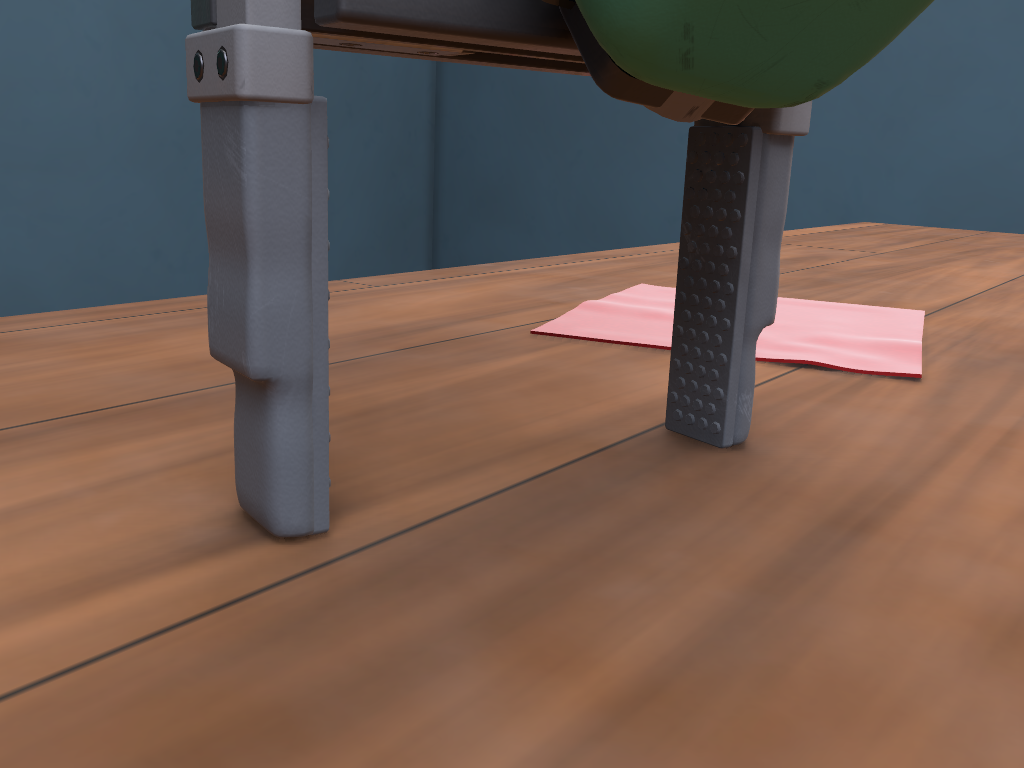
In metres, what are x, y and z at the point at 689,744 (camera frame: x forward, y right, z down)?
(0.115, 0.021, 0.043)

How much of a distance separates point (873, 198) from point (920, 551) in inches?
79.88

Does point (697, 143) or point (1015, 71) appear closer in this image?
point (697, 143)

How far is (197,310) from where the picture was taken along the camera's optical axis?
0.386 meters

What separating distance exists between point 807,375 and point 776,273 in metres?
0.096

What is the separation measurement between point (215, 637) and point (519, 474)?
0.086m

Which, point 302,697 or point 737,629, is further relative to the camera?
point 737,629

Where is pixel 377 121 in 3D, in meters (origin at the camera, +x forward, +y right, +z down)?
(2.543, -0.354, -0.691)

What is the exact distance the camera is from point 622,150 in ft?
7.796

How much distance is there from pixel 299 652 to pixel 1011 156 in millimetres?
2058

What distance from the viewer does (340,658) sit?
0.430ft

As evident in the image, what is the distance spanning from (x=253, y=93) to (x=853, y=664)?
121 millimetres

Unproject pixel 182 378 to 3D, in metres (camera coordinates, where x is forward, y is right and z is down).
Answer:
(0.278, -0.095, -0.002)

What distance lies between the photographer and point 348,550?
0.166m

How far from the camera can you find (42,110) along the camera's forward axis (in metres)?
1.845

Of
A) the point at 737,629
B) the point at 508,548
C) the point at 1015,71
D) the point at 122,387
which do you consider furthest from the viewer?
the point at 1015,71

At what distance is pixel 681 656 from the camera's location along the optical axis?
0.444ft

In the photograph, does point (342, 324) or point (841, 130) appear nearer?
point (342, 324)

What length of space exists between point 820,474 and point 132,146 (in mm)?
2048

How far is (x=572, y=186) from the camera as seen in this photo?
8.138 ft

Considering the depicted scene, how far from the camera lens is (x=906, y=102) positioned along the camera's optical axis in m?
1.967

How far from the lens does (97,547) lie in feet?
0.534

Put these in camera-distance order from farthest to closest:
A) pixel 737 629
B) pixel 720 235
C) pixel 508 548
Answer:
pixel 720 235 > pixel 508 548 > pixel 737 629
